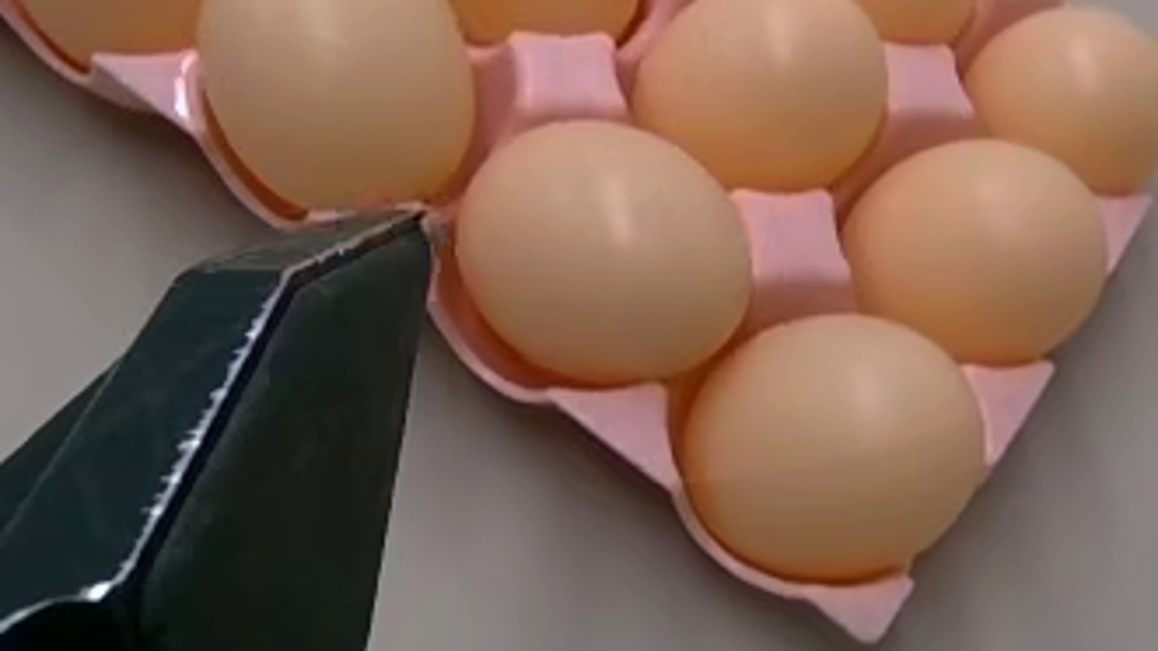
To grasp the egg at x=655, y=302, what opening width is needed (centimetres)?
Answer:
4.3
